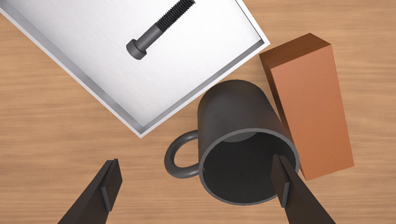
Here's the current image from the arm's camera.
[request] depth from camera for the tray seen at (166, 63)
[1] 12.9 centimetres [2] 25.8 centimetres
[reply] 2
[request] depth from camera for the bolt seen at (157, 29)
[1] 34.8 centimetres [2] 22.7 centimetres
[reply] 2
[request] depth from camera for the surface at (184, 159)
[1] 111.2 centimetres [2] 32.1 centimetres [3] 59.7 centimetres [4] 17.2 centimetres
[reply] 2
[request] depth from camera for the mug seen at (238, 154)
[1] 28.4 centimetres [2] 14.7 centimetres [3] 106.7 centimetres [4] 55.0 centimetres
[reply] 1
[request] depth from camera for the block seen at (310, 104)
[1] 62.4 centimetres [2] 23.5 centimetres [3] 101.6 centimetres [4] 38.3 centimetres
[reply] 2
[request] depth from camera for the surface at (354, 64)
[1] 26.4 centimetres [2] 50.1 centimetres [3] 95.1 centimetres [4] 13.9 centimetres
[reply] 1
